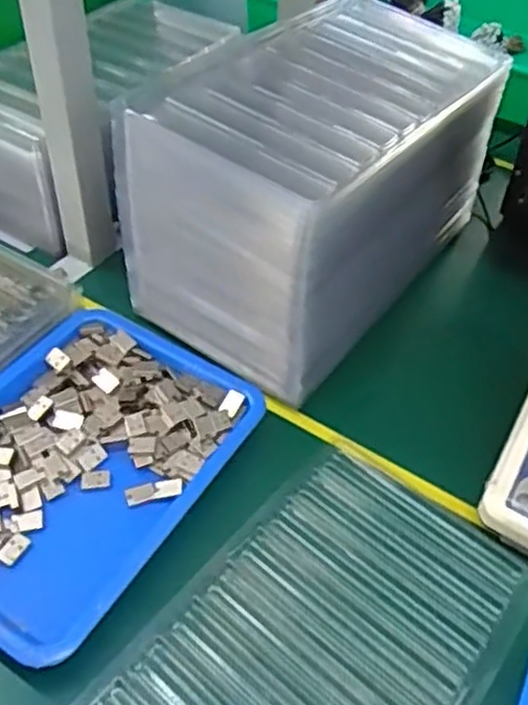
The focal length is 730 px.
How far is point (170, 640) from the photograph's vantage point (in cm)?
43.9

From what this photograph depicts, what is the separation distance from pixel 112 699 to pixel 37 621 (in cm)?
5.8

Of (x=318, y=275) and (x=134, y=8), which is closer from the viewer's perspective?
(x=318, y=275)

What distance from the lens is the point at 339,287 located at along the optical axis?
50.1 centimetres

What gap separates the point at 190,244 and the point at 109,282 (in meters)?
0.159

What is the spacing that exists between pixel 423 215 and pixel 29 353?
31.8 centimetres

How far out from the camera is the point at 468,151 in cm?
59.6

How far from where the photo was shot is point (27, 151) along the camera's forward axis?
0.589m

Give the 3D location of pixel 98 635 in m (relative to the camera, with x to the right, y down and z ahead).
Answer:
(-0.092, 0.157, 0.445)

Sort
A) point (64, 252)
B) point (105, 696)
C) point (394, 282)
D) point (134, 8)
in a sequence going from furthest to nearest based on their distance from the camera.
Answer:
point (134, 8) → point (64, 252) → point (394, 282) → point (105, 696)

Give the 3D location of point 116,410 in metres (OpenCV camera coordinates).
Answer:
(-0.103, 0.039, 0.535)

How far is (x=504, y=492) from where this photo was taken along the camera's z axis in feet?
1.526

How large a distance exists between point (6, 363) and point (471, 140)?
0.408 m

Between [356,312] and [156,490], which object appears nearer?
[156,490]

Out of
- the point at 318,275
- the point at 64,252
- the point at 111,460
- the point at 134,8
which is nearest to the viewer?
the point at 318,275

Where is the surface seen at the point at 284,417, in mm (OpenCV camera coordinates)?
(16, 46, 544)

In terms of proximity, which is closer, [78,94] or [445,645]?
[445,645]

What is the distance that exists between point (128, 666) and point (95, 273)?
34.0 cm

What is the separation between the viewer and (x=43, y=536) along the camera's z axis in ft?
1.579

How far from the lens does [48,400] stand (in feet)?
1.771

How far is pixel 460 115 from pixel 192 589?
0.377 meters

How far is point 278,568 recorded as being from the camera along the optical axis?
470 millimetres

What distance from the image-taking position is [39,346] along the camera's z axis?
1.832 feet
